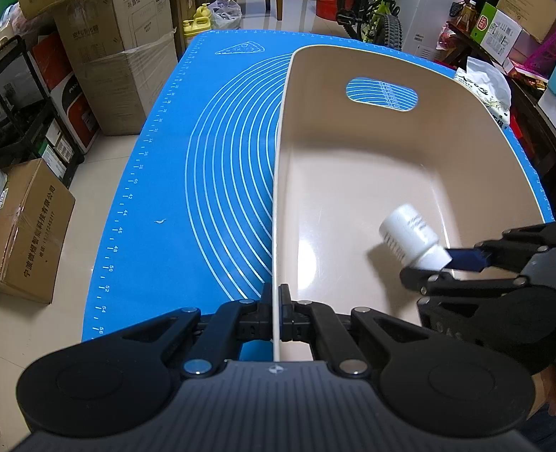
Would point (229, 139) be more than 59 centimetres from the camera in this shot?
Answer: nope
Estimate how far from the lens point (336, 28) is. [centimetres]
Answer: 159.7 centimetres.
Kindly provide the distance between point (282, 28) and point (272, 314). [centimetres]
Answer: It comes to 198.5 centimetres.
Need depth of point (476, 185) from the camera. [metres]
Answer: I'd say 0.210 metres.
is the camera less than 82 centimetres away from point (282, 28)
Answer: nope
